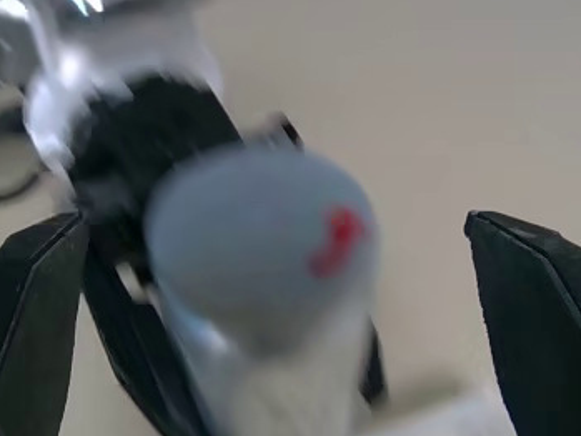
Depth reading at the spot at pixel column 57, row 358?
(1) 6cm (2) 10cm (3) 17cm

(2)

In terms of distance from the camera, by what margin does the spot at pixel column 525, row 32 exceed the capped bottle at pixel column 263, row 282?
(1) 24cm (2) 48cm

(2)

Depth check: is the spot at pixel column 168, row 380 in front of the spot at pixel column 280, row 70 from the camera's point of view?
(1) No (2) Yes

(2)

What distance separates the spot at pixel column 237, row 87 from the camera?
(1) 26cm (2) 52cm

(2)

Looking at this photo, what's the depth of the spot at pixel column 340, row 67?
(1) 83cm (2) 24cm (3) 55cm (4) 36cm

(3)

